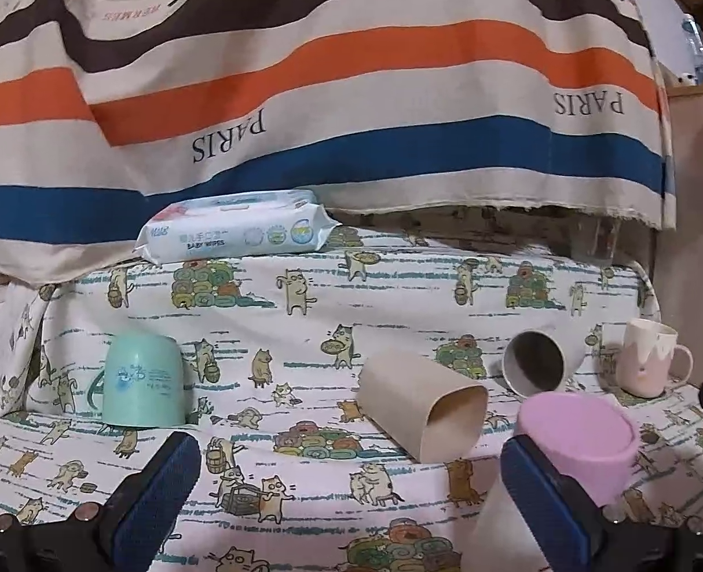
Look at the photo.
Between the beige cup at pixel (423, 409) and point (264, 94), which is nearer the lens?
Should be the beige cup at pixel (423, 409).
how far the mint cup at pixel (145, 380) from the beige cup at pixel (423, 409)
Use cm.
Around 24.6 cm, point to point.
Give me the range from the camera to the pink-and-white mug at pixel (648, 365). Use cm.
About 33.3 cm from the camera.
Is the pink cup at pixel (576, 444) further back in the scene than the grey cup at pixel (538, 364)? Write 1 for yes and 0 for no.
0
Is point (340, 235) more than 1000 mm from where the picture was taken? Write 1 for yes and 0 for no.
0
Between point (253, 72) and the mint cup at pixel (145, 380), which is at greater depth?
Point (253, 72) is further away.
